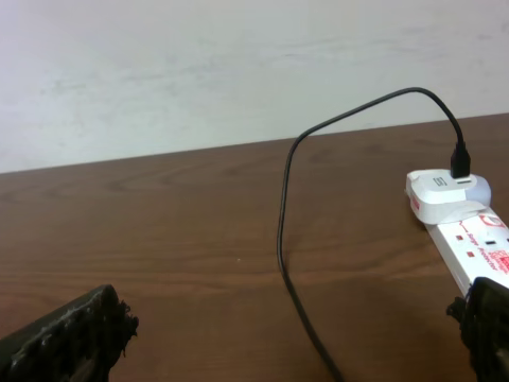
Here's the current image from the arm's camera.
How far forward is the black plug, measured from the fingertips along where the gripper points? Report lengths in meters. 0.244m
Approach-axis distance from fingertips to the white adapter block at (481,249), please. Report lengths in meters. 0.178m
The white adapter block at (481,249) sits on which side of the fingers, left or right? right
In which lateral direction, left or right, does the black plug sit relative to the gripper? right
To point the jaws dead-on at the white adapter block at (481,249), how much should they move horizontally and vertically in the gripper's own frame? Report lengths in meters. right 0.169m and down 0.100m
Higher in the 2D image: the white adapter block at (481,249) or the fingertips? the white adapter block at (481,249)
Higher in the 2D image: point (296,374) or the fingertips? the fingertips
